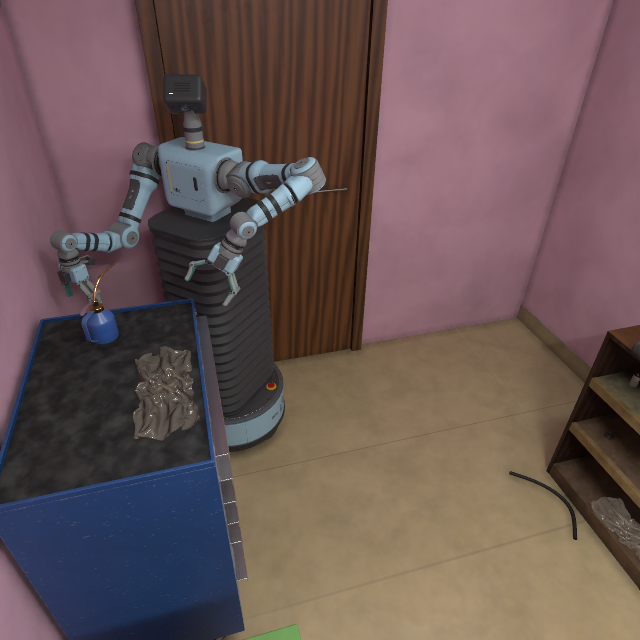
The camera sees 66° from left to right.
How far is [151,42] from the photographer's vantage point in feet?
5.85

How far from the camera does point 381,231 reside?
8.416 feet

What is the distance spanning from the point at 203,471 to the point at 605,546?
1.73 m

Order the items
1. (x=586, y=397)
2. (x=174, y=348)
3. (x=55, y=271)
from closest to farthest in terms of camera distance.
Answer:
(x=174, y=348), (x=55, y=271), (x=586, y=397)

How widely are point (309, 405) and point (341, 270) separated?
72.7cm

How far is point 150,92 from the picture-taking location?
6.288 feet

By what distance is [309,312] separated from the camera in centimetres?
270.0

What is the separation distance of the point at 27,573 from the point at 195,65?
173.6cm

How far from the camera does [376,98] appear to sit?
211.7 centimetres

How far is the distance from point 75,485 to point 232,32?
1654mm

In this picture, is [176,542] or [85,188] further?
[85,188]

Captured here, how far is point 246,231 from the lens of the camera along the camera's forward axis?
4.452 feet

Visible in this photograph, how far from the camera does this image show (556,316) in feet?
9.42

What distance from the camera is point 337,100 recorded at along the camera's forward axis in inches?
82.57

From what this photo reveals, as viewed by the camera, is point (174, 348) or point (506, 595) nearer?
point (174, 348)

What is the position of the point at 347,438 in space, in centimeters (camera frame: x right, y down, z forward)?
(13.3, 57.4, 238.7)

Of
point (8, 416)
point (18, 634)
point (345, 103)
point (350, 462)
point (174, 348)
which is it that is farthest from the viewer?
point (350, 462)

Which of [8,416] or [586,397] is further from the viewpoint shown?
[586,397]

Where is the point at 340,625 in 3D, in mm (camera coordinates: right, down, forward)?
(71, 1062, 1711)

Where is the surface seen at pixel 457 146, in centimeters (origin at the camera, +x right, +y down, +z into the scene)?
(67.2, -84.8, 240.7)

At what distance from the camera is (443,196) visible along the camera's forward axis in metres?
2.55

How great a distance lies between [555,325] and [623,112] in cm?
117.3

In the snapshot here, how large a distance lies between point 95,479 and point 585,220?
2535 mm
